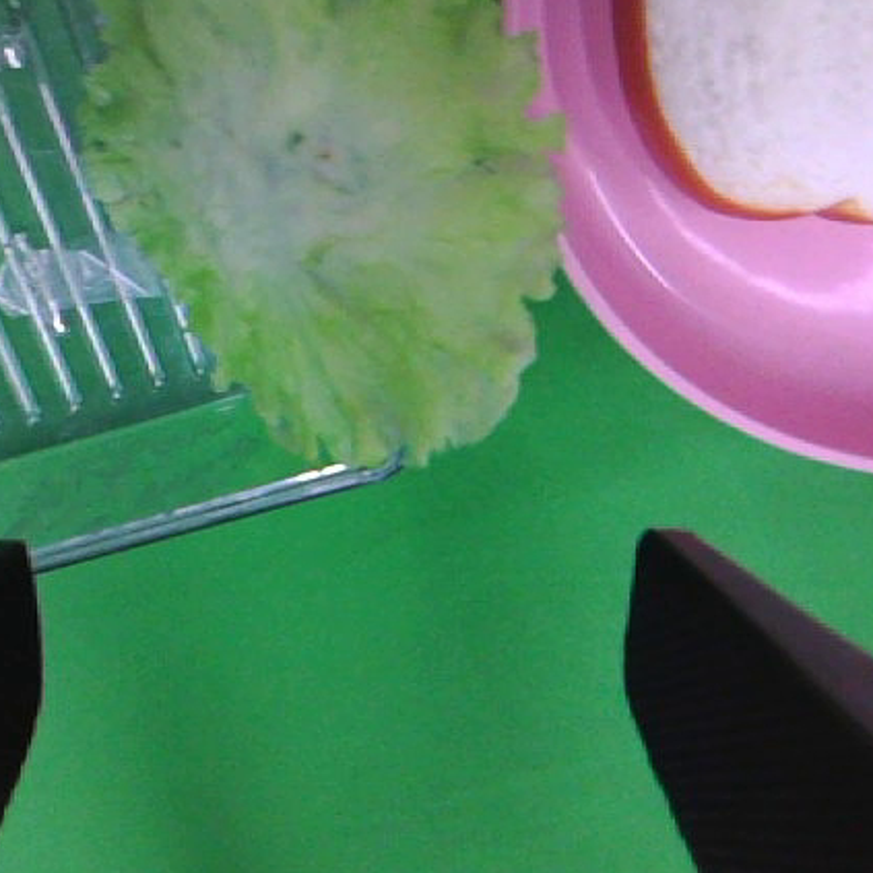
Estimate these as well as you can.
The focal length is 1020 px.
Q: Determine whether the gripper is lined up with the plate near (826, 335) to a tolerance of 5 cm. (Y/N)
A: N
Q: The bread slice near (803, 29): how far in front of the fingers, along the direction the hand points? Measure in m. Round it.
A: around 0.10 m
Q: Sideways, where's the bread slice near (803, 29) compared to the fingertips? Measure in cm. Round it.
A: right 9 cm
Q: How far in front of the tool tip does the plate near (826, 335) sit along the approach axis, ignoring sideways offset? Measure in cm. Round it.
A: around 11 cm
